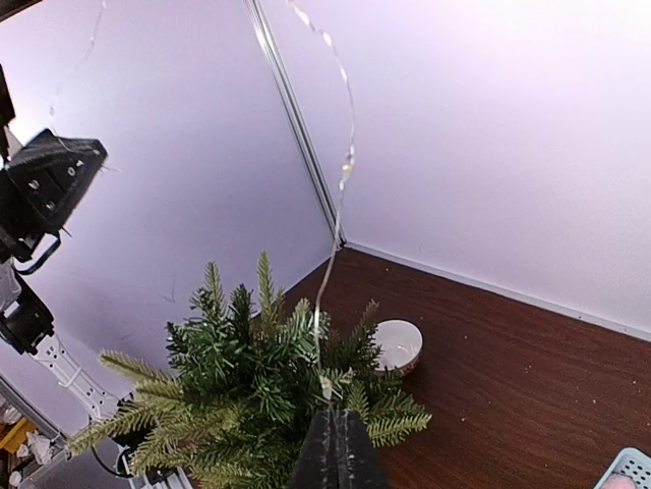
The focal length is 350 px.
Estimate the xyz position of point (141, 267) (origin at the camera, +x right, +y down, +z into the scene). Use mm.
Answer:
(-438, 59, 719)

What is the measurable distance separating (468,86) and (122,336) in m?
0.906

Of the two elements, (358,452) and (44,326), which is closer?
(358,452)

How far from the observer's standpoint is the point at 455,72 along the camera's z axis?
1.713 feet

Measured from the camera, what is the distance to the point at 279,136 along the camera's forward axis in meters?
0.895

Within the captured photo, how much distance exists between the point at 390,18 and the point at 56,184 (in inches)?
23.52

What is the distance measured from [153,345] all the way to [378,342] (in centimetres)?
55.4

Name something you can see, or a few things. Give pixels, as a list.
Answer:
- string (346, 164)

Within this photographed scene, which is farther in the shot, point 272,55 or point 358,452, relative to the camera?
point 272,55

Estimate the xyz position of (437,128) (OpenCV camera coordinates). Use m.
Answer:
(0.207, -0.218, 0.620)

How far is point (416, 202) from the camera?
2.542 feet

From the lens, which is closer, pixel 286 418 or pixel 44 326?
pixel 286 418

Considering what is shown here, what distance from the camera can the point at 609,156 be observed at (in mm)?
392

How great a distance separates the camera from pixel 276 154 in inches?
35.43

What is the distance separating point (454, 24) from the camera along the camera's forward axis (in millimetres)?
467

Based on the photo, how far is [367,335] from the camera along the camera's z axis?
34.9 centimetres

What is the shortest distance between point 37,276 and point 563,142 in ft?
3.382

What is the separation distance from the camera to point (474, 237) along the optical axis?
2.281 feet
